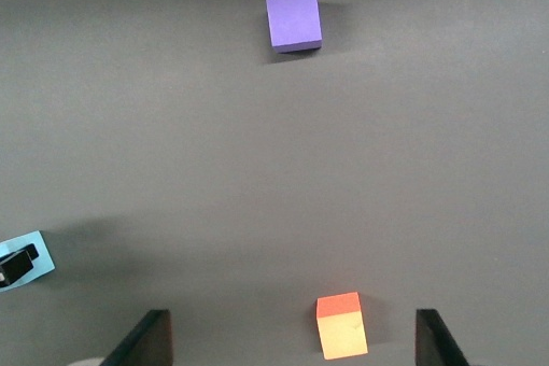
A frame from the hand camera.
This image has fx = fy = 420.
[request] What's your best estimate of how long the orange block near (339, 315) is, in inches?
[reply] 3.3in
